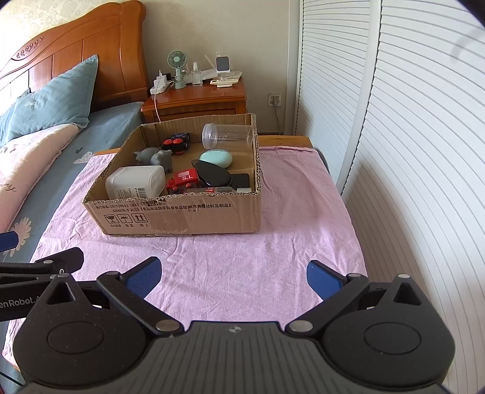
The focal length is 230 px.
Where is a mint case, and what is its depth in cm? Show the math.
Location: (216, 158)
Opposite edges: (204, 152), (232, 162)
Apparent size = √((232 - 204)² + (162 - 152)²) = 30 px
Actual size ≈ 5.3 cm
Distance from the camera = focal length × actual size / apparent size = 230 × 5.3 / 30 = 40.6 cm
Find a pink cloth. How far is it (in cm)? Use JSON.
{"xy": [236, 258], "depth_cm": 28.8}
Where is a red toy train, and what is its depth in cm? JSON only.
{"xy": [183, 180], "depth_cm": 33.0}
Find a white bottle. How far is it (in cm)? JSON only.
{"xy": [136, 183], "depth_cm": 30.8}
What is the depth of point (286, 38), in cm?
97.6
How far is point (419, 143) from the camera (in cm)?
30.8
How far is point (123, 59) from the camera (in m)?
0.858
